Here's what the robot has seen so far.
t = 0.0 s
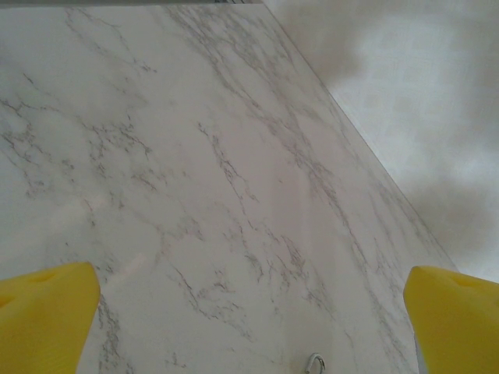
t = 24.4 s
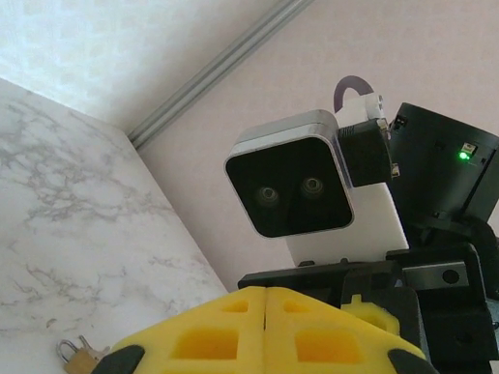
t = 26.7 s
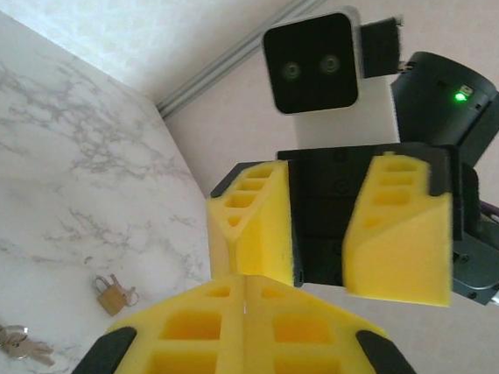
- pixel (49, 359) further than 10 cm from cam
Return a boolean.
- true
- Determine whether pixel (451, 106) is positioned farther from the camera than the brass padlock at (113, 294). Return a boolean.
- false
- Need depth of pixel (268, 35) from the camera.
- 15.3 cm
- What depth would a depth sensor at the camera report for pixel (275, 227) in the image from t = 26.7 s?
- 13.6 cm
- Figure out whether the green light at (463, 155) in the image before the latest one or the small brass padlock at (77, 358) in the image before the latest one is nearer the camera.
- the green light
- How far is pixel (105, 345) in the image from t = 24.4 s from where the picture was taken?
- 39.1 cm
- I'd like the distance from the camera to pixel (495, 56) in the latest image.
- 68.9 cm
